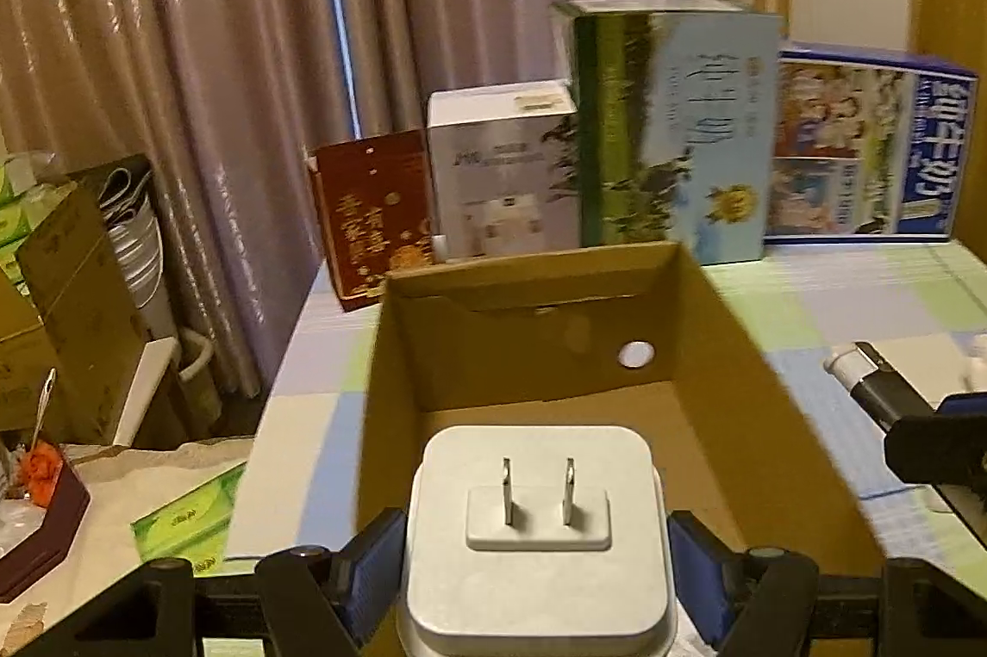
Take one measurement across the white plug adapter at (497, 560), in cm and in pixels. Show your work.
Physical size ~ 5.5 cm
Edge pixels: (404, 560), (671, 560)
Apparent size = 671 - 404 = 267 px
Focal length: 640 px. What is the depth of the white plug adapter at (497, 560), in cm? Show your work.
Distance from the camera = focal length * physical size / apparent size = 640 * 5.5 / 267 = 13.2 cm
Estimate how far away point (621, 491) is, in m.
0.139
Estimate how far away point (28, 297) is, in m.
0.775
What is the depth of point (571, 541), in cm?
12.8
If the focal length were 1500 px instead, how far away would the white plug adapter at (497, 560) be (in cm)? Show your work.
Distance from the camera = focal length * physical size / apparent size = 1500 * 5.5 / 267 = 30.9 cm
